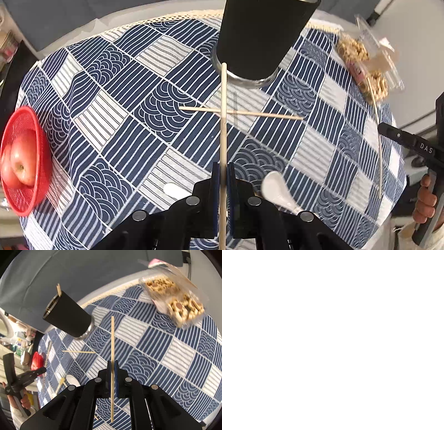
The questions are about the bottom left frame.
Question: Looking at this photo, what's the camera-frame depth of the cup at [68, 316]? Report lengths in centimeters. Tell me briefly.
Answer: Approximately 21.5 centimeters.

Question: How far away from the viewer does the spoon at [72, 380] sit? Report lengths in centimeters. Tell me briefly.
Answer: 25.4 centimeters.

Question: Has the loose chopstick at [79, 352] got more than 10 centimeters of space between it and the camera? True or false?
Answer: true

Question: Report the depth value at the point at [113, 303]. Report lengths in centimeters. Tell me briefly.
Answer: I'd say 29.6 centimeters.

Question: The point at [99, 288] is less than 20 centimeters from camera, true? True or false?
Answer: false

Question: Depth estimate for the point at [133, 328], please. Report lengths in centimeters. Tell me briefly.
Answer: Its depth is about 22.7 centimeters.

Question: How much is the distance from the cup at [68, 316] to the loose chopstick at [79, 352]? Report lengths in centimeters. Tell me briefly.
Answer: The distance is about 13.1 centimeters.

